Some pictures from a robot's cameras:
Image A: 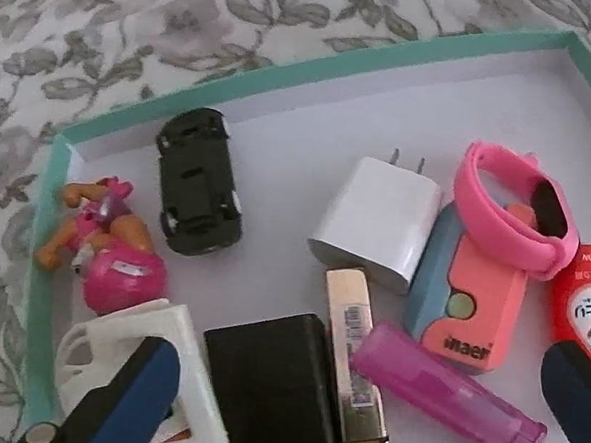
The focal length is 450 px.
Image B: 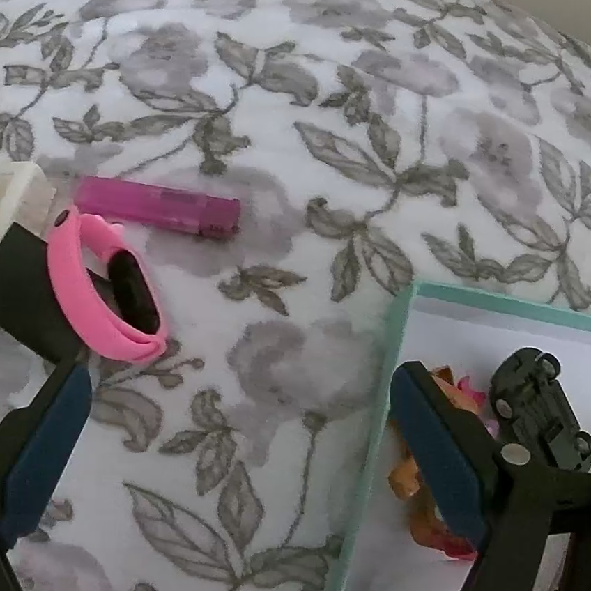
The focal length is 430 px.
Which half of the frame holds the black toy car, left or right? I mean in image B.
Right

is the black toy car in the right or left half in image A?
Left

